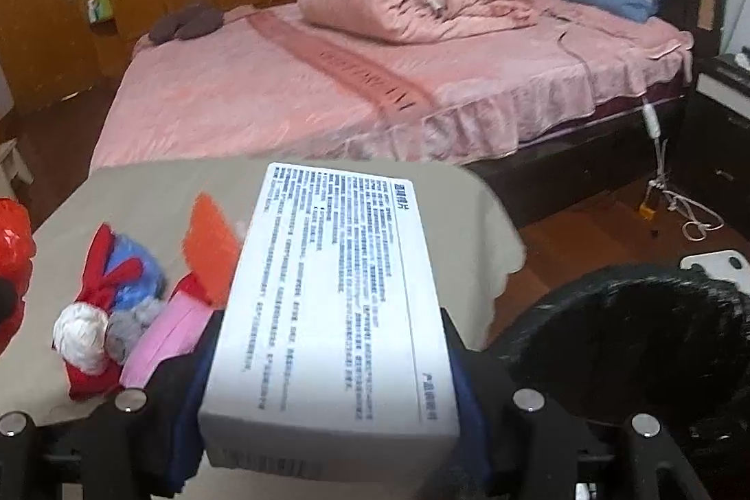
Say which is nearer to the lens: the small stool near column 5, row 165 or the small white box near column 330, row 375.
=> small white box
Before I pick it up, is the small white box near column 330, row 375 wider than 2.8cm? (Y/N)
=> Y.
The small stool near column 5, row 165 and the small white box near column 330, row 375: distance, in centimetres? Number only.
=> 230.7
